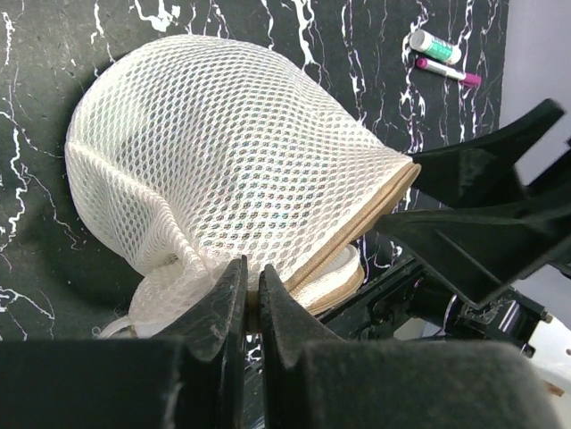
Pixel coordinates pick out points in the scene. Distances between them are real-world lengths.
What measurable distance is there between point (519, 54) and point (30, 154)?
0.666 metres

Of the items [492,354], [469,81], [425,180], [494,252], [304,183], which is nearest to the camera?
[492,354]

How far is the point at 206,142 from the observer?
0.612 ft

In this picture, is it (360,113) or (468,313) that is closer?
(360,113)

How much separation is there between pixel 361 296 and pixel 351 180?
1.124ft

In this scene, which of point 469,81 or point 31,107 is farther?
point 469,81

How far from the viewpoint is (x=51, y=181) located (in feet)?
0.756

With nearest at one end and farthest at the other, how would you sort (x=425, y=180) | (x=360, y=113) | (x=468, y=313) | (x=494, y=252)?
1. (x=494, y=252)
2. (x=425, y=180)
3. (x=360, y=113)
4. (x=468, y=313)

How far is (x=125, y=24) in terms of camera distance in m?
0.239

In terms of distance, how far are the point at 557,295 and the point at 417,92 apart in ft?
1.640

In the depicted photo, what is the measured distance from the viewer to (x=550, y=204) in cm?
20.1

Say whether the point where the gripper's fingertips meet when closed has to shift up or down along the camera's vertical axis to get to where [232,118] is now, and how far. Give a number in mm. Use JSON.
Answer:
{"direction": "up", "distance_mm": 67}

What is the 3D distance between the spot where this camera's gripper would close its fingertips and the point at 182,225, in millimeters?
48

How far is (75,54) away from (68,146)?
0.056m

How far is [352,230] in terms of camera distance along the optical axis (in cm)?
16.5

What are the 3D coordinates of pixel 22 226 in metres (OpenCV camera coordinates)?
(-0.162, 0.007, 0.225)

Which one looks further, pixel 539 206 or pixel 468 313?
pixel 468 313

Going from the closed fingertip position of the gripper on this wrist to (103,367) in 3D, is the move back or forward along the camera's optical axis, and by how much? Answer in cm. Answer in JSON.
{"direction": "back", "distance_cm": 11.8}

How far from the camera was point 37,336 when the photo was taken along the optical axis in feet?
0.803

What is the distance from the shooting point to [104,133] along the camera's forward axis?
0.214 meters

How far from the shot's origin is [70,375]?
30mm

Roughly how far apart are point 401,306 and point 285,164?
42.3 cm

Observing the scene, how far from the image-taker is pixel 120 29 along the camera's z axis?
0.238m

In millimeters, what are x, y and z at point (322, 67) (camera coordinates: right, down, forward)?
(33, -135, 358)

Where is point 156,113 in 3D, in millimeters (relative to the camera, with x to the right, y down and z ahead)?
(-70, -54, 204)

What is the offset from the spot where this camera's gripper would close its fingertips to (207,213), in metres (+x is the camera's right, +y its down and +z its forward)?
(-0.023, -0.021, 0.024)

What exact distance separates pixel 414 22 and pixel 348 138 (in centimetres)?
31.6
